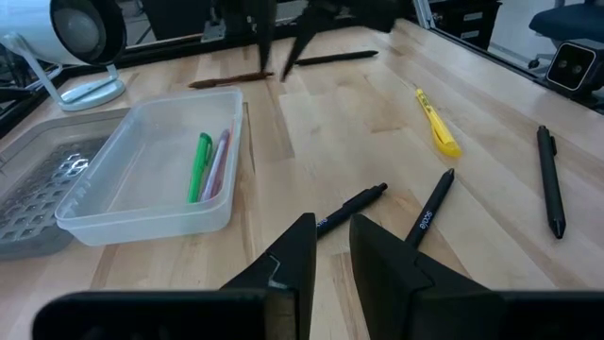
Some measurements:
> Is there more horizontal room between the black pen at 545,141 and the left edge of the photo than between it and the right edge?
1) yes 2) no
1) yes
> If the camera panned right, would the green pen at 204,144's distance from the centre of the view grow?
1) no 2) yes
2) yes
> Which vertical edge of the frame is the closest one to the green pen at 204,144, right or left?
1) right 2) left
2) left
> With sorted(objs, key=lambda o: -o.x), would the black pen at 545,141 appear after or before a detection at the image's centre column?
1) before 2) after
1) before
> Sharing only one half of the picture, left or right, which half would mostly leave out the yellow marker at 447,145?
1) right 2) left
2) left
